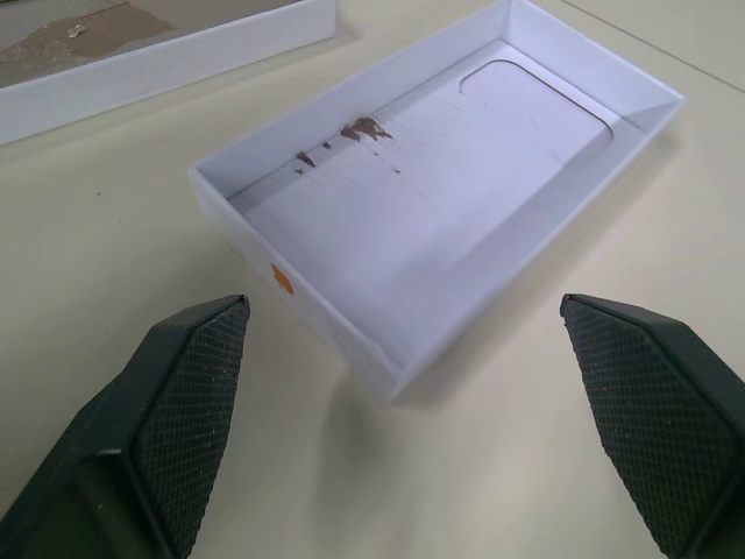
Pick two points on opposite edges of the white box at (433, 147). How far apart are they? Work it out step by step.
Real size ≈ 10.9 cm
Edges: (359, 73), (538, 252)
Apparent size = √((538 - 359)² + (252 - 73)²) = 253 px
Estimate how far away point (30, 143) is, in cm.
18.4
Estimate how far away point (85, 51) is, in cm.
21.7
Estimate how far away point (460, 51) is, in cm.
24.6
